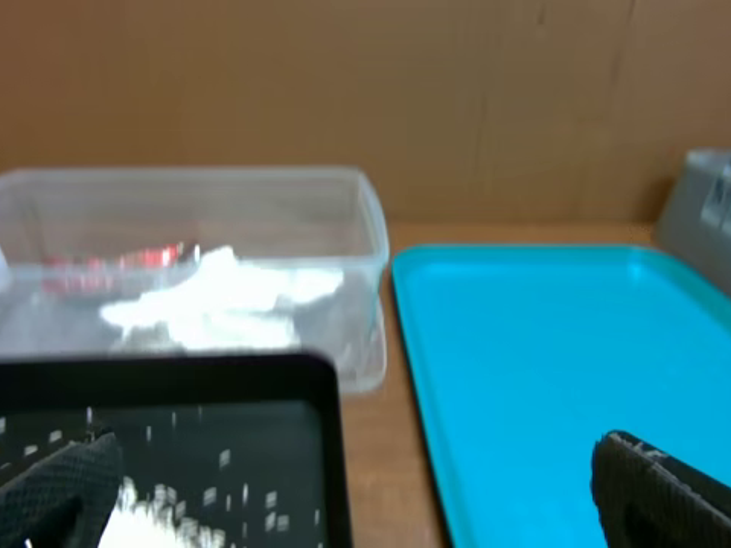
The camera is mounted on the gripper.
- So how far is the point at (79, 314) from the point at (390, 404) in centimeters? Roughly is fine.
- The distance is about 21 cm.
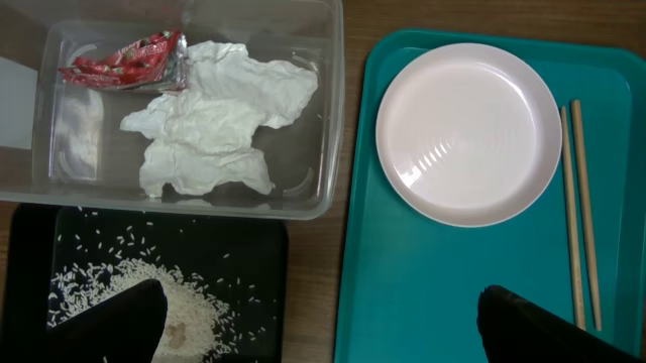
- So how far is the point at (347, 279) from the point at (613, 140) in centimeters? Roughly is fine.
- The distance is about 32 cm.
